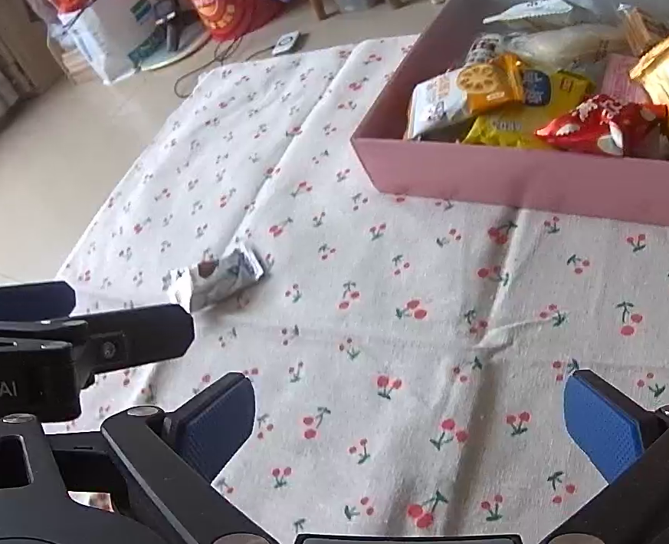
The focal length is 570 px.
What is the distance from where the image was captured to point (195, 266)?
359 mm

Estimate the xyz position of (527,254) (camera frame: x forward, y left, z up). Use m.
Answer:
(0.283, -0.099, 0.009)

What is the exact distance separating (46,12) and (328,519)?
80.21 inches

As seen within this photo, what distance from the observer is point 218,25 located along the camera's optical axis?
4.922 feet

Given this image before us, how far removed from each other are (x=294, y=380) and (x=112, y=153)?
53.02 inches

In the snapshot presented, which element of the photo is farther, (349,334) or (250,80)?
(250,80)

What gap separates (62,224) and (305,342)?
1.236 metres

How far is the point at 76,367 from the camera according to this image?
141mm

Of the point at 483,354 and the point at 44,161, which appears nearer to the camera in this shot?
the point at 483,354

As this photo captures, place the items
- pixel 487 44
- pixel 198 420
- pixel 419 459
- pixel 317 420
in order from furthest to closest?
pixel 487 44
pixel 317 420
pixel 419 459
pixel 198 420

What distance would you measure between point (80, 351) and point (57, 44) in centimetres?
218.3

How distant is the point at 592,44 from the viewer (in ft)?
1.020

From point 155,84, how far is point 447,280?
5.081 ft

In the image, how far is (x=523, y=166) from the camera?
0.906 feet

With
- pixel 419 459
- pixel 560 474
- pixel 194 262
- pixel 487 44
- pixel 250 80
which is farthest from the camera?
pixel 250 80

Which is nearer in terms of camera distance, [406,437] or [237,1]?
[406,437]

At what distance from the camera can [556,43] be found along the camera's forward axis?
0.309 metres

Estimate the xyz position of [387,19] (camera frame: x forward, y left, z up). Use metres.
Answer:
(1.234, -0.112, 0.583)

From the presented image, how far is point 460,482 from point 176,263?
10.33 inches

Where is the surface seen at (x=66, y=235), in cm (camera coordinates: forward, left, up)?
(128.2, 65.4, 7.9)

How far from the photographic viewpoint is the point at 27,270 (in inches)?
49.91

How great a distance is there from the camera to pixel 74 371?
0.135 m

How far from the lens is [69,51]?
1874mm
